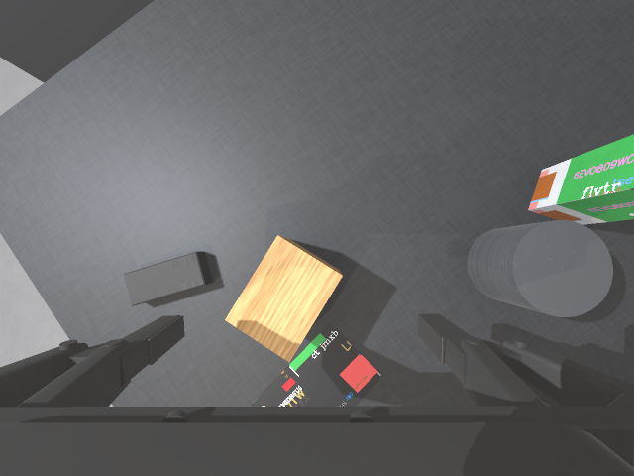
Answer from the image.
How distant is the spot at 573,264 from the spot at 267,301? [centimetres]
16.9 cm

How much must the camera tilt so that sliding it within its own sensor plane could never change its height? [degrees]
4 deg

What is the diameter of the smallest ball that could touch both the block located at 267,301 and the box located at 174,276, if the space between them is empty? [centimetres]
3.2 cm

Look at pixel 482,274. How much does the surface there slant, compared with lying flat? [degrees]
90 deg

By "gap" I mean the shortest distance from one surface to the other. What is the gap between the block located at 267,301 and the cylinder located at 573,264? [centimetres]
9.3 cm

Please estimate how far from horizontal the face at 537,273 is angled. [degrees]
0 deg

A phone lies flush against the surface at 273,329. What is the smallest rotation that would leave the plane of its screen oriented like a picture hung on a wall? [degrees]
90 deg

